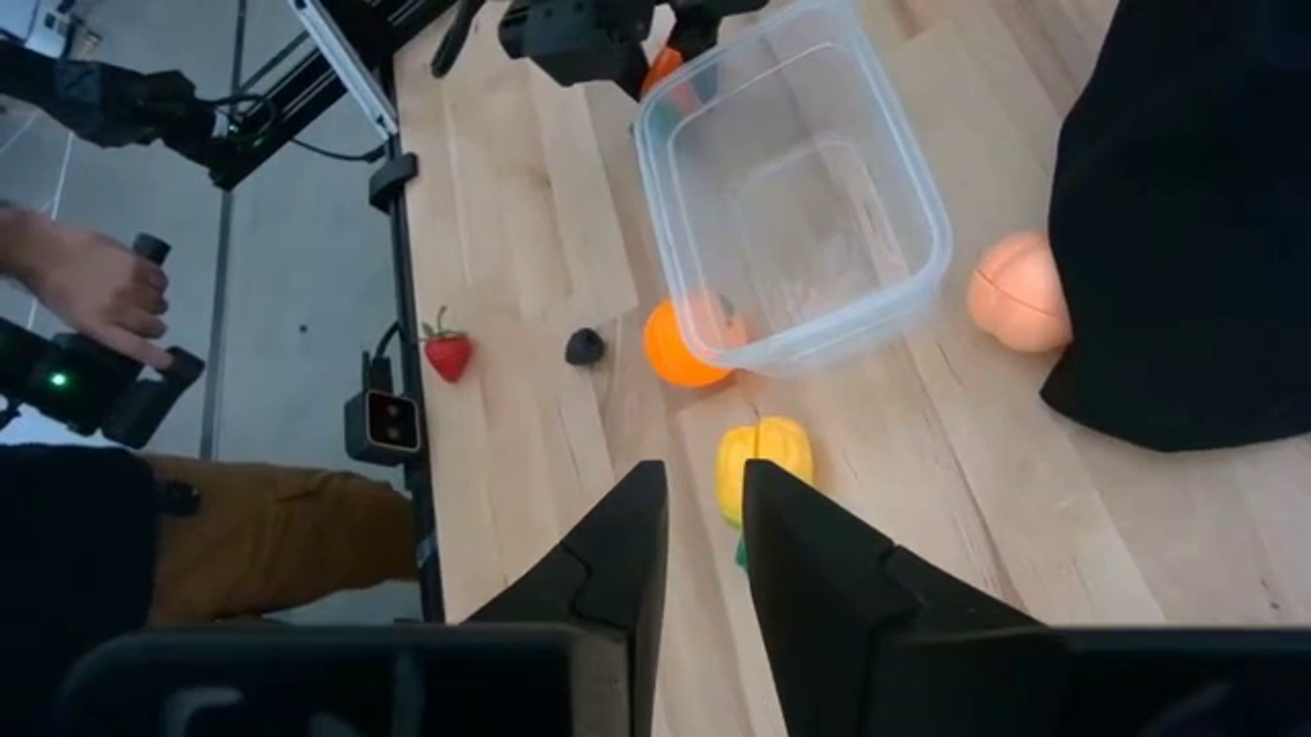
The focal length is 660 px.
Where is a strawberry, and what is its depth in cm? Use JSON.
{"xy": [447, 347], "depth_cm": 48.4}
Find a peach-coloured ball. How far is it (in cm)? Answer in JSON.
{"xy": [1017, 295], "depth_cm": 27.8}
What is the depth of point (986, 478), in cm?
30.4
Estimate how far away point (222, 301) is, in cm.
253.3
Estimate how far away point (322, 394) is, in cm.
203.1
